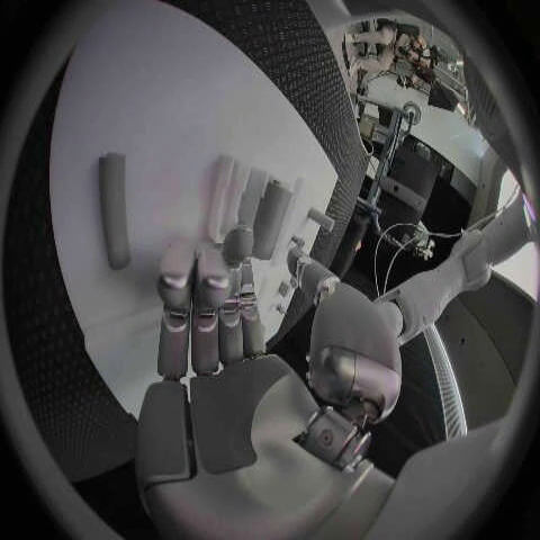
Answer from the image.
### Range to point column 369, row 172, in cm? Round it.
136cm

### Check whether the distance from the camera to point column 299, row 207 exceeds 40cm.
No

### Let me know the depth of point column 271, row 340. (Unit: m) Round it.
0.44m

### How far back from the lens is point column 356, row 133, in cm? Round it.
27cm

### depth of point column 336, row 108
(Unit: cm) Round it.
18cm

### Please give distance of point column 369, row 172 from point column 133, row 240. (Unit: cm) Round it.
201cm

